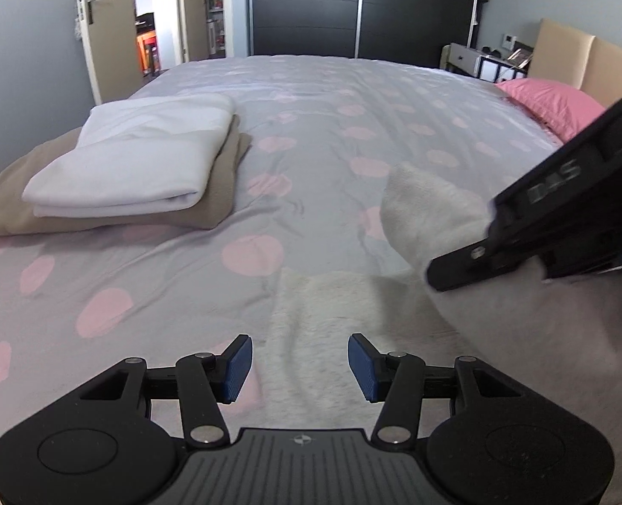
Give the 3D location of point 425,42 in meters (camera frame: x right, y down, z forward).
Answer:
(0.893, -1.635, 1.972)

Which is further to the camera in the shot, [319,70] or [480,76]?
[480,76]

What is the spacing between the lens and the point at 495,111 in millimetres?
957

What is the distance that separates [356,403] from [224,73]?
3.908 feet

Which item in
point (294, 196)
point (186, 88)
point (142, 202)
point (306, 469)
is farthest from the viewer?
point (186, 88)

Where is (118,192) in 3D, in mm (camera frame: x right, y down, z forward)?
(-227, -75, 326)

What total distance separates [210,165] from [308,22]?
2218 millimetres

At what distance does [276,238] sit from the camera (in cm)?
39.2

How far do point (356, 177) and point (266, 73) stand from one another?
2.508 feet

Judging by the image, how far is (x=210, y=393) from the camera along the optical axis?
0.248 ft

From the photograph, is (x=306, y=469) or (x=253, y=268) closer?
(x=306, y=469)

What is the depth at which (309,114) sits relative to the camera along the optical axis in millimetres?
709

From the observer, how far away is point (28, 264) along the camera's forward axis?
1.127 ft

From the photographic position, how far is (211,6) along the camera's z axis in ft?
10.338

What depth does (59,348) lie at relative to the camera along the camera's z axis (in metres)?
0.261

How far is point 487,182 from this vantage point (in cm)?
54.9

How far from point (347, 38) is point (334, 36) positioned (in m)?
0.098

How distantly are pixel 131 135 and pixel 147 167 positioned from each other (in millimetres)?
95

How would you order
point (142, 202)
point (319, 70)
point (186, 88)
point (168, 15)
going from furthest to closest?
point (168, 15)
point (319, 70)
point (186, 88)
point (142, 202)

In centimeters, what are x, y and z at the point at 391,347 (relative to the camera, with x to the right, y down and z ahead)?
(7.1, 8.3, 26.8)

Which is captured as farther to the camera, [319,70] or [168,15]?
[168,15]

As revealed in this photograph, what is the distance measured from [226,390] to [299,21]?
2525 millimetres

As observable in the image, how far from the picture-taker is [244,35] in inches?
75.60
